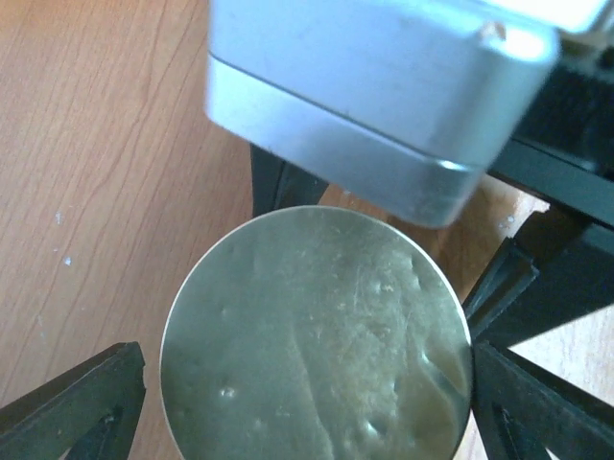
Q1. what in-plane offset gets the end effector aligned with the round metal lid at <317, 342> in the wrist cam view
A1. 0.003 m to the right; 0.004 m up

